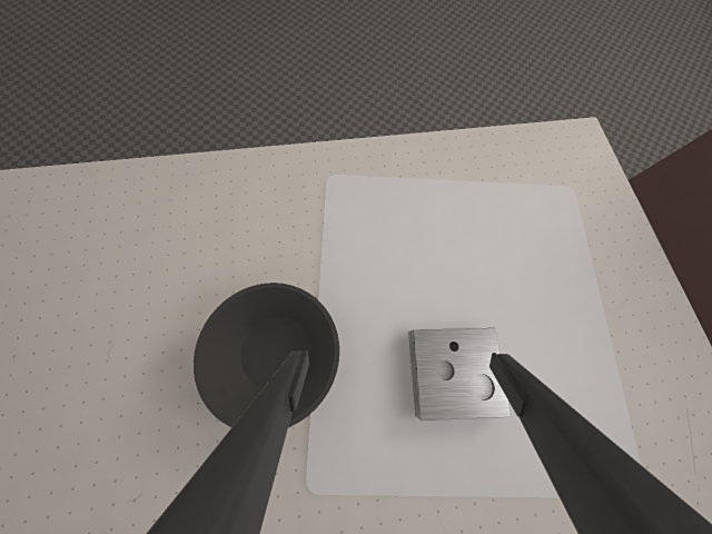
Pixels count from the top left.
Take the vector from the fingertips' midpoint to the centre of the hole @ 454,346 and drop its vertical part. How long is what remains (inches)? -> 3 in
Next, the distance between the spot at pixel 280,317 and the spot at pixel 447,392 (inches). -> 6 in
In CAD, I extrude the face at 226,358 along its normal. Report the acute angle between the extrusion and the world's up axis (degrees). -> 56°
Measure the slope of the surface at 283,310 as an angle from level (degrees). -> 56°
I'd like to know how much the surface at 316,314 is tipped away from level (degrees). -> 56°
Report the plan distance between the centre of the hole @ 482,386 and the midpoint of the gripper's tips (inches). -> 4 in
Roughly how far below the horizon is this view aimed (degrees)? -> 72°
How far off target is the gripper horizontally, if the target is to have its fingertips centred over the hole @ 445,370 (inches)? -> 3 in
